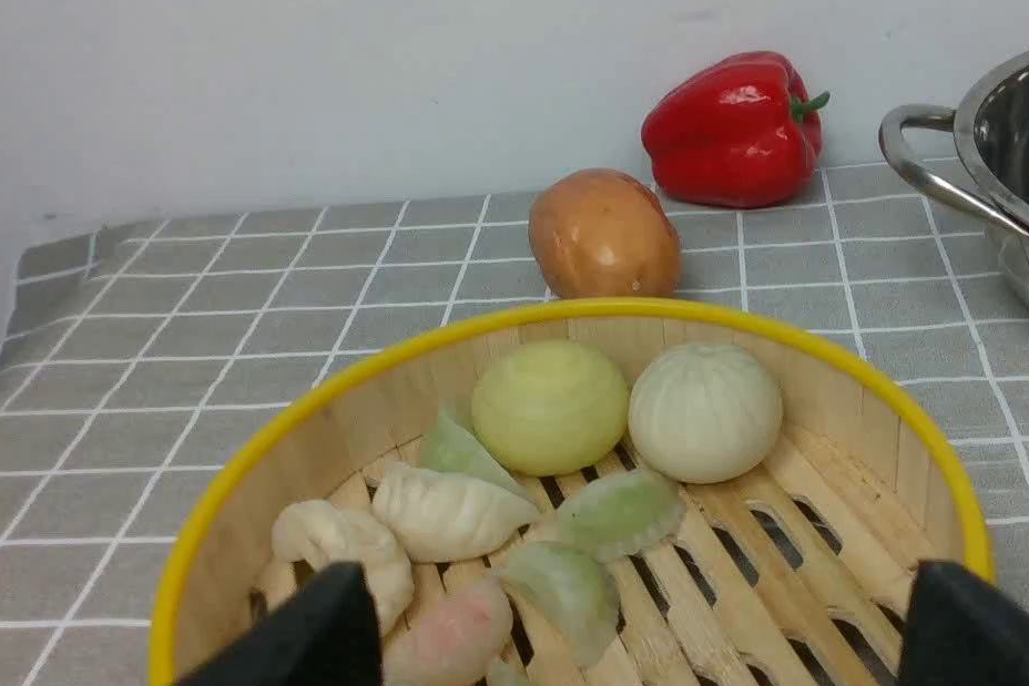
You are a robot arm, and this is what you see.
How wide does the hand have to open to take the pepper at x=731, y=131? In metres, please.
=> 0.089 m.
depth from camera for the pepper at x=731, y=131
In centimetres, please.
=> 48.8 cm.
